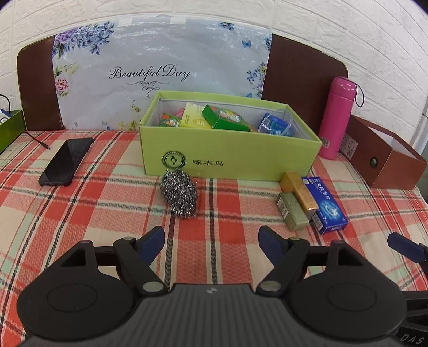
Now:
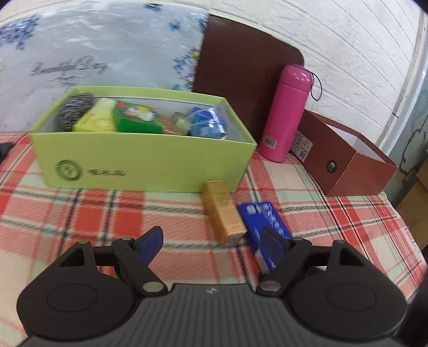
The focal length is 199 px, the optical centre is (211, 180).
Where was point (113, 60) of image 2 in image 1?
[194, 70]
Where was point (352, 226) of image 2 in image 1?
[391, 213]
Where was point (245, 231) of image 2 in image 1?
[317, 208]
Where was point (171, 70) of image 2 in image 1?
[246, 81]
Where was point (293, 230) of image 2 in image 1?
[347, 212]
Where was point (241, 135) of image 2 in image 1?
[308, 135]
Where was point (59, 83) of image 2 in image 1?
[140, 87]
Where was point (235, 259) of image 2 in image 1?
[311, 232]
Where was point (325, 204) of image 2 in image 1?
[370, 194]
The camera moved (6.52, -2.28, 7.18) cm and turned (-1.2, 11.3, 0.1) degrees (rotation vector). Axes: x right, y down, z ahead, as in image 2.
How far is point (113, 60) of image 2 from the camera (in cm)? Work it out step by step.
In image 1: (194, 70)
Lens distortion: too large to triangulate
Depth by eye: about 26.5 cm
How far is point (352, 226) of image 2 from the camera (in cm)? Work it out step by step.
In image 1: (391, 213)
Lens distortion: too large to triangulate
Depth by eye: about 31.0 cm
